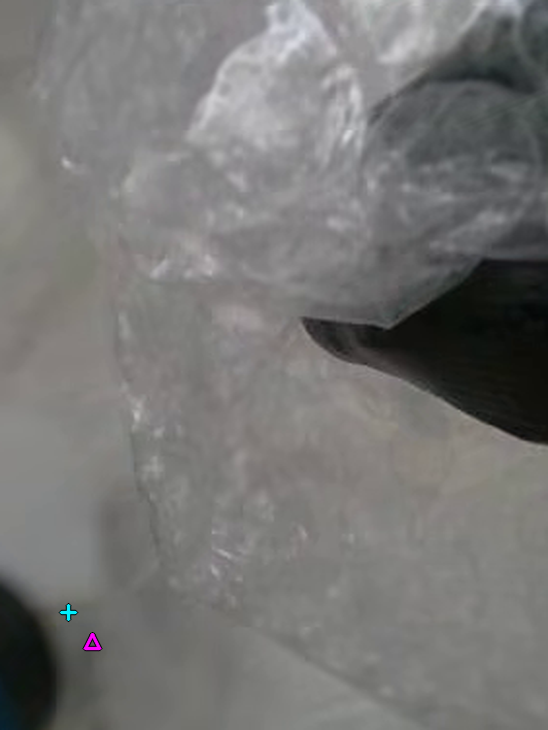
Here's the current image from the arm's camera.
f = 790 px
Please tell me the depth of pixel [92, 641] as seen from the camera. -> ~79.5 cm
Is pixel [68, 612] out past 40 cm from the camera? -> yep
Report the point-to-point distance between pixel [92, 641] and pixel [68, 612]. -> ~3.8 cm
